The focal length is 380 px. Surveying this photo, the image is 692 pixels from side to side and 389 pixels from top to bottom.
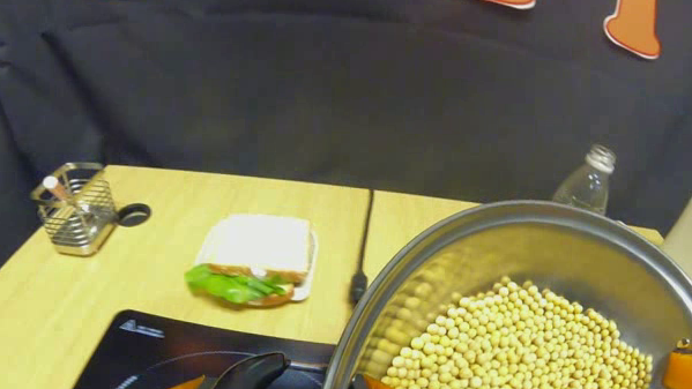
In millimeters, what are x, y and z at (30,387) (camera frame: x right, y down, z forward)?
(-324, 232, 230)

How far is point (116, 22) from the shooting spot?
50.2 cm

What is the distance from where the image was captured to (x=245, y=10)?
505mm

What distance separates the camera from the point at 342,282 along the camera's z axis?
0.458 meters

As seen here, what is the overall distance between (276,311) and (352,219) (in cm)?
22.8

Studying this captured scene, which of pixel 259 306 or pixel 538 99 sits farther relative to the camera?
pixel 538 99

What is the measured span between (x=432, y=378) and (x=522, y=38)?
57.1cm

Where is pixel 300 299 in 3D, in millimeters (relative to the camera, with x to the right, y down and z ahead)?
(-51, 143, 423)

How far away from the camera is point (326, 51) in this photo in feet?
1.813

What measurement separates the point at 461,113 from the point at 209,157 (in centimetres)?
48.3

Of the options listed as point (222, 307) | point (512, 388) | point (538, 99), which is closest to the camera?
point (512, 388)

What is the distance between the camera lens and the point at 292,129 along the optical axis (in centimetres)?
64.8

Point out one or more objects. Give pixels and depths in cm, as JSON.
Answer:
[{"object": "induction cooktop", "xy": [138, 356], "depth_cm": 26.5}]

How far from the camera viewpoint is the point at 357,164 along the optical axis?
26.96 inches

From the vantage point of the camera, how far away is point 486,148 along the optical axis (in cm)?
64.2

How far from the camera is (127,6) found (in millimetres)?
484

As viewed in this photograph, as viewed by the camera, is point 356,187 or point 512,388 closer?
point 512,388
